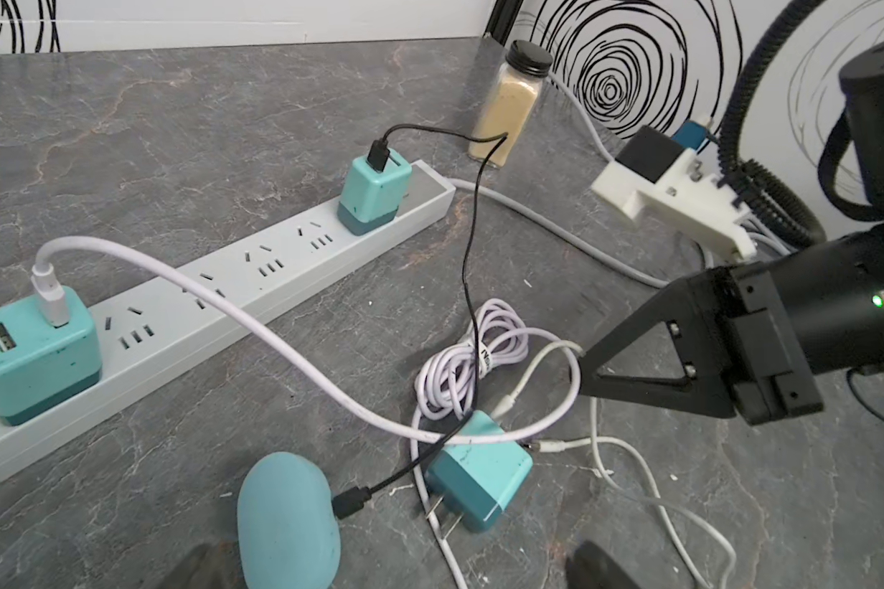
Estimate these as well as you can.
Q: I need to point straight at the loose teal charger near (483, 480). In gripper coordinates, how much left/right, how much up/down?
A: right by 1.8 inches, down by 4.2 inches
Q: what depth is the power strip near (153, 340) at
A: 9.6 inches
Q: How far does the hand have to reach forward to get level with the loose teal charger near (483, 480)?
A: 4.5 inches
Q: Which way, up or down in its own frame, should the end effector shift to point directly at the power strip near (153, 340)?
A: down
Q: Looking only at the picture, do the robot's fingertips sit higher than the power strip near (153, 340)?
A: no
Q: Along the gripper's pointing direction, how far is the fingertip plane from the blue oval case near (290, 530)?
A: 3.0 inches
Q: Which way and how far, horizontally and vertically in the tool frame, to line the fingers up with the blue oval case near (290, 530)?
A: left by 1.7 inches, down by 3.6 inches
